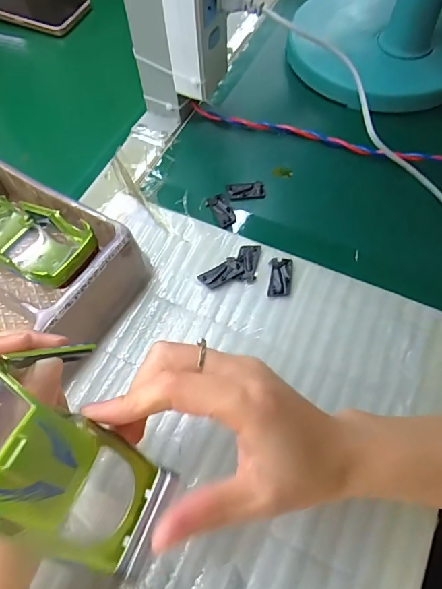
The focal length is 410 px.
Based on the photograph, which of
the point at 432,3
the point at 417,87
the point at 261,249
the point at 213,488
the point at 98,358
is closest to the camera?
the point at 213,488

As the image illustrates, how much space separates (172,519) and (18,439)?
0.063m

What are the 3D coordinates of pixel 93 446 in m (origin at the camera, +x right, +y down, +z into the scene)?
(-0.051, 0.061, 0.166)

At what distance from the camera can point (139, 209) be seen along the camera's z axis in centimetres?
35.8

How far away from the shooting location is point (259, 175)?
0.406 metres

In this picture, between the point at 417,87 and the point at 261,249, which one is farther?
the point at 417,87

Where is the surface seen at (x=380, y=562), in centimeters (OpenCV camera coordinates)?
(9.1, 15.3, 23.7)

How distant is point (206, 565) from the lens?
0.240 meters

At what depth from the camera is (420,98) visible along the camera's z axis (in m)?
0.431

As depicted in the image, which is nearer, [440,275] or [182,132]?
[440,275]

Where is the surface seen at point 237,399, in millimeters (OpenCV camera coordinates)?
(7, 45, 176)

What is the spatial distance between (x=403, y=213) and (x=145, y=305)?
234mm

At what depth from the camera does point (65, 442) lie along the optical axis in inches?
6.20

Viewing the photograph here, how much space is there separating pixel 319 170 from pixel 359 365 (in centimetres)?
19.9

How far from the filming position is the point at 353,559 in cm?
23.7

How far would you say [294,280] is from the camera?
1.055 ft

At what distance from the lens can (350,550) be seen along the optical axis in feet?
0.783

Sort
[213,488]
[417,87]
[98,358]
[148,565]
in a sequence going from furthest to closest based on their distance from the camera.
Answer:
[417,87], [98,358], [148,565], [213,488]

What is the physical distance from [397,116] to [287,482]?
1.434 ft

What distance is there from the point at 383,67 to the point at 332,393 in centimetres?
35.8

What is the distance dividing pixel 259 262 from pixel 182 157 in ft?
0.464

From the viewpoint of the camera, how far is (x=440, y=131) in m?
0.434

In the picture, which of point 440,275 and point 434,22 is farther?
point 434,22
